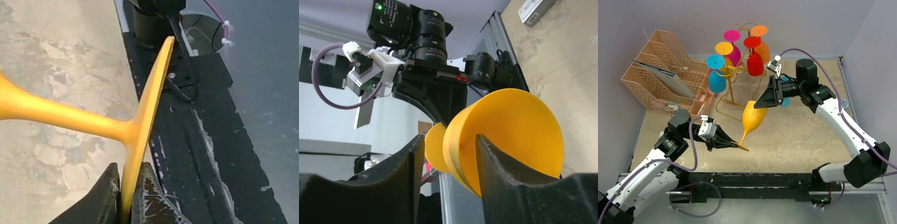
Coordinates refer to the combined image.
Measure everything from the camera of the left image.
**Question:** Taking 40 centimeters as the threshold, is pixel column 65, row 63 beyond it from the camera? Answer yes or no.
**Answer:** yes

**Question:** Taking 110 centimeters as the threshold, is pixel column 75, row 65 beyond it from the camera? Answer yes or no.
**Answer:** no

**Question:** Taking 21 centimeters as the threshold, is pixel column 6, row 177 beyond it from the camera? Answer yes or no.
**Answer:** yes

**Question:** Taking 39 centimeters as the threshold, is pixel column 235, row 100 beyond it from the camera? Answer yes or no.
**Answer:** yes

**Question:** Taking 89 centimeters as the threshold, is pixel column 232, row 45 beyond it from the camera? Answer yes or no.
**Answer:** no

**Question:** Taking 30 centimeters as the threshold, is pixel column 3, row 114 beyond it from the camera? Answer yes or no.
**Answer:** no

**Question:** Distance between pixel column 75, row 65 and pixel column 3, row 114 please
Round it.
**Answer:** 41 centimeters

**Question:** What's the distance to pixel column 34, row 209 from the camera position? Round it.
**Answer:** 41 centimeters

